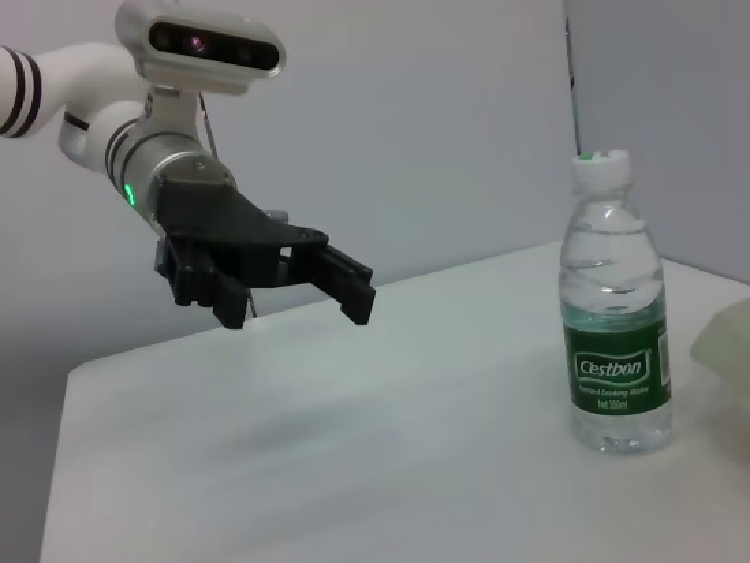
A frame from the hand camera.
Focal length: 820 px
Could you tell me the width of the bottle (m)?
0.059

